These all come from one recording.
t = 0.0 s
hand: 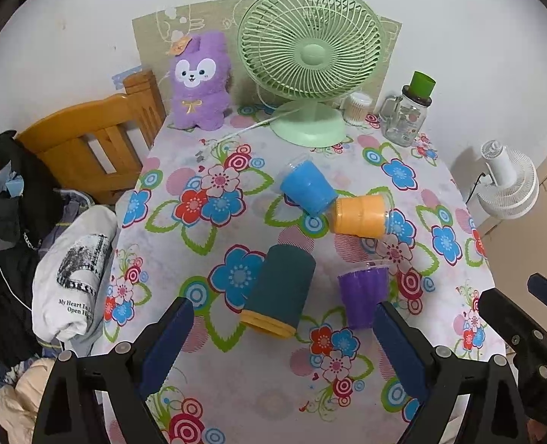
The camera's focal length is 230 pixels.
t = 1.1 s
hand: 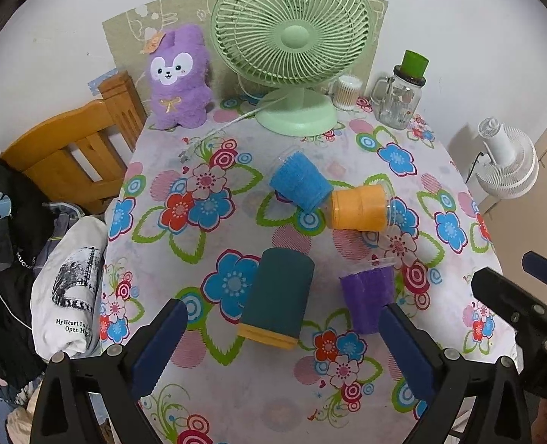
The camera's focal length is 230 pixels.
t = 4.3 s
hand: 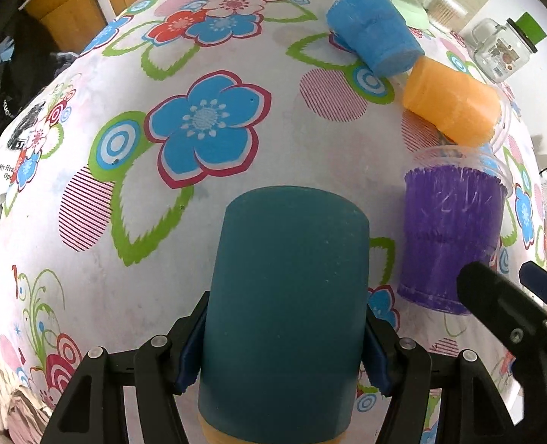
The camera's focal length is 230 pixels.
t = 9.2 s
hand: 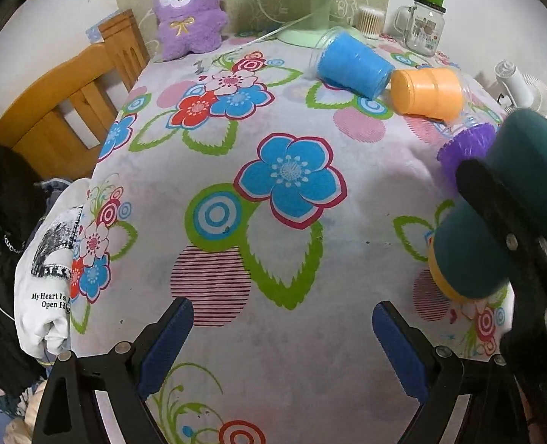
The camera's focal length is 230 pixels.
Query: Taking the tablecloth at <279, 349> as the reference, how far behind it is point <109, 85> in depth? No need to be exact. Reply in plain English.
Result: Looks like 27 cm.
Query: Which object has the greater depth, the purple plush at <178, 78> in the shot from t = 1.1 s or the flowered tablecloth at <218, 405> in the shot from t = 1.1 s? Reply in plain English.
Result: I think the purple plush.
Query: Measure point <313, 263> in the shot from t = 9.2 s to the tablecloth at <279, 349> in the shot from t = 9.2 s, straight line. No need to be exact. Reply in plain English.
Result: Roughly 6 cm in a straight line.
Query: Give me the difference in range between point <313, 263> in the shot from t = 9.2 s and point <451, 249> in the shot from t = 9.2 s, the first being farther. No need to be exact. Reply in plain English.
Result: I'd say 5 cm.
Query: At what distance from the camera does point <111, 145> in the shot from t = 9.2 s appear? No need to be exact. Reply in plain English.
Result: 23 cm.
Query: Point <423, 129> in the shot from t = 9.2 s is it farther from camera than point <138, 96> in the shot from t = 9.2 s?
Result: no
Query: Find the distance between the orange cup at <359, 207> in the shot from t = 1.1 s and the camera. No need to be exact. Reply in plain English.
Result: The orange cup at <359, 207> in the shot from t = 1.1 s sits about 28 cm away.
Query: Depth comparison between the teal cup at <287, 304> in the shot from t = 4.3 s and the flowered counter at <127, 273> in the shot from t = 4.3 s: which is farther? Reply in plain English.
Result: It's the flowered counter.
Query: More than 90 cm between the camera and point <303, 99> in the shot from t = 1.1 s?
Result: no
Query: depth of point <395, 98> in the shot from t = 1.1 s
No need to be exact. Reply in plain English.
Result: 39 cm or so.
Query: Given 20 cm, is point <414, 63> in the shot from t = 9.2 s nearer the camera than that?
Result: no
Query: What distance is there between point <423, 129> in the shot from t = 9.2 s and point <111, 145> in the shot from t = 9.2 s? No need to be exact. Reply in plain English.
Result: The distance is about 37 cm.
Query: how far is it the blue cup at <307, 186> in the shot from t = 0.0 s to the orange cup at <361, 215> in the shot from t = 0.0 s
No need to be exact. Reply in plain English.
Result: Roughly 9 cm.
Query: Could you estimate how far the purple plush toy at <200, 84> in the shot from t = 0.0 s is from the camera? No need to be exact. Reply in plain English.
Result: Roughly 40 cm from the viewpoint.
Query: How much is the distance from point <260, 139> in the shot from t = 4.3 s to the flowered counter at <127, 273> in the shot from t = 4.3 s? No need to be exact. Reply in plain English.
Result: About 12 cm.
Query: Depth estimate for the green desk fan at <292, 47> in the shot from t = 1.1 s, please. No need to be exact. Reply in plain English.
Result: Around 24 cm.
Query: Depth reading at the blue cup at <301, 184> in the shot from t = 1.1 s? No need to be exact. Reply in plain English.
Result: Its depth is about 30 cm.
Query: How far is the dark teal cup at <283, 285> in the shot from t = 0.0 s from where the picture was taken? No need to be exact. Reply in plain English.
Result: The camera is 26 cm from the dark teal cup at <283, 285> in the shot from t = 0.0 s.
